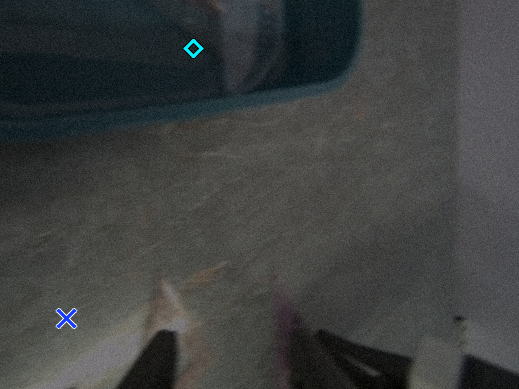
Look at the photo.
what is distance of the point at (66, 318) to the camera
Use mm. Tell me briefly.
Close to 138 mm.
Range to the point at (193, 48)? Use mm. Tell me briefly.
Around 175 mm.
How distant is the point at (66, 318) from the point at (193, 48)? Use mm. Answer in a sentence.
I get 173 mm.
